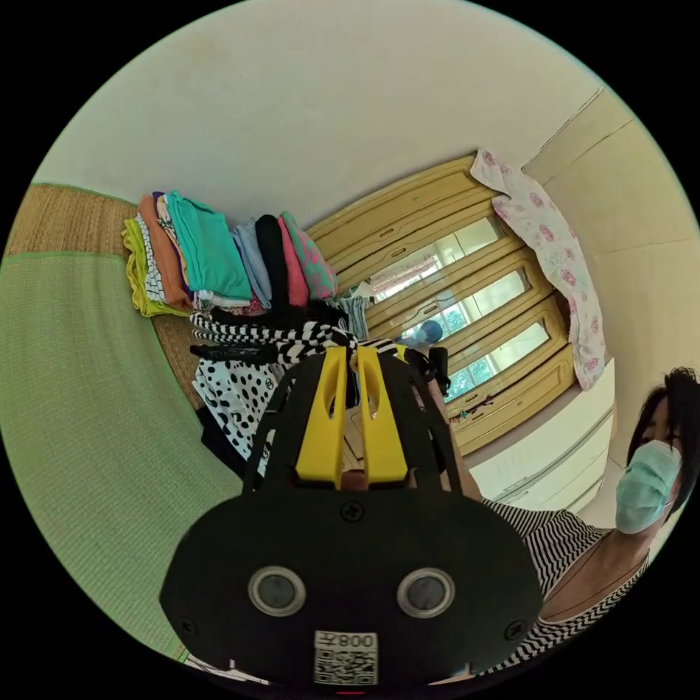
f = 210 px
Q: I want the one farther from the camera, the spot at pixel (222, 233) or the spot at pixel (203, 464).
A: the spot at pixel (222, 233)
Q: How far from the camera would you say the spot at pixel (470, 428) is, in mm?
A: roughly 1158 millimeters
Q: What's the depth of the spot at pixel (474, 292) in this frame, in mm?
A: roughly 1013 millimeters
Q: quick q: the spot at pixel (505, 358) under 2000 millimeters from the cam?
A: yes
Q: Seen from the camera, which is farther off, the spot at pixel (302, 474) or the spot at pixel (495, 415)?
A: the spot at pixel (495, 415)
Q: I want to know how far the spot at pixel (302, 474) is from the spot at pixel (203, 464). (in mm)
A: roughly 403 millimeters
